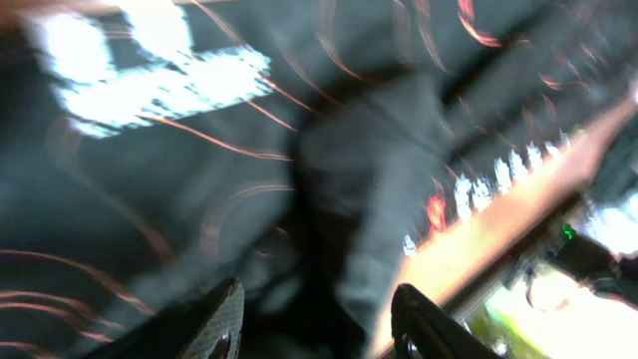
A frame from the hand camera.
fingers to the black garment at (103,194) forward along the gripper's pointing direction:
1.0 centimetres
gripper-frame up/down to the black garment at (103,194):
up by 2.8 centimetres
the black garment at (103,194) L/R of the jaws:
left
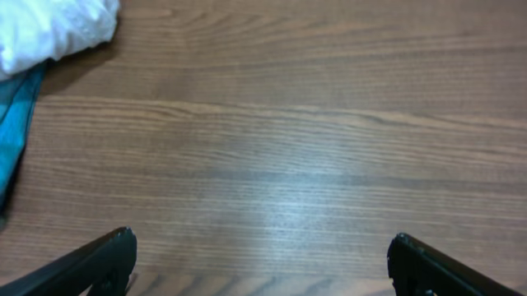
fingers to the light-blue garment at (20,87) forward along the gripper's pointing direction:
17.9 centimetres
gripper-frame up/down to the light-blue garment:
up by 1.4 centimetres
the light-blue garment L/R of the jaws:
left
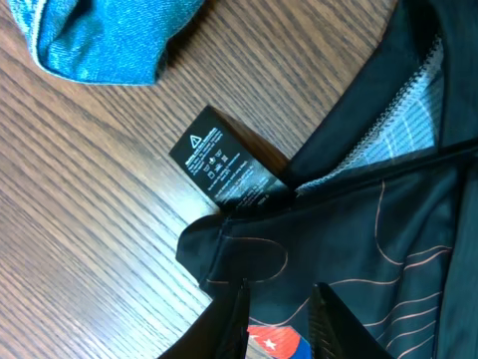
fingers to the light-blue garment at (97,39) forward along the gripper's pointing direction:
5.6 centimetres
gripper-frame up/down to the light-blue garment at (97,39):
up by 6.7 centimetres
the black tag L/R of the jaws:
left
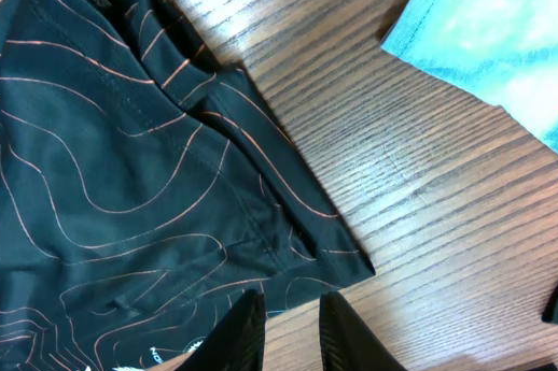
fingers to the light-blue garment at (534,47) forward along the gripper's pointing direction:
7.8 centimetres
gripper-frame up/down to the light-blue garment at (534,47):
up by 6.2 centimetres
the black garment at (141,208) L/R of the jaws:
left
